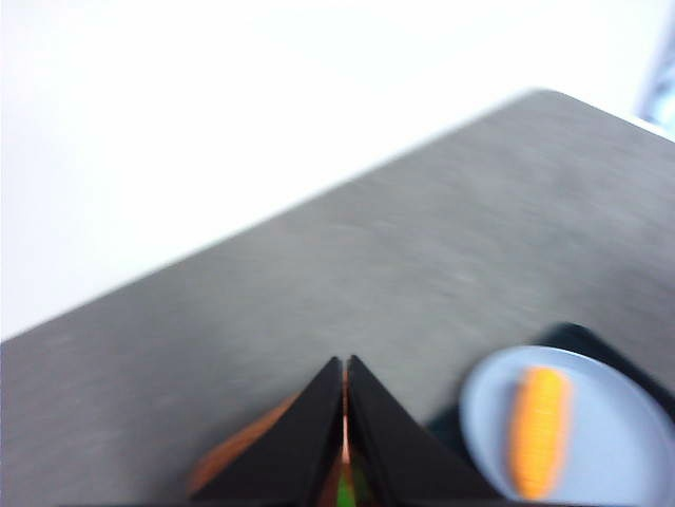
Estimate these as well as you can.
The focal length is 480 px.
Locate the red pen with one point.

I don't see the red pen anywhere in the frame.

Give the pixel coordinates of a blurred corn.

(538, 431)

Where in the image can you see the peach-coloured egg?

I don't see any peach-coloured egg in this image.

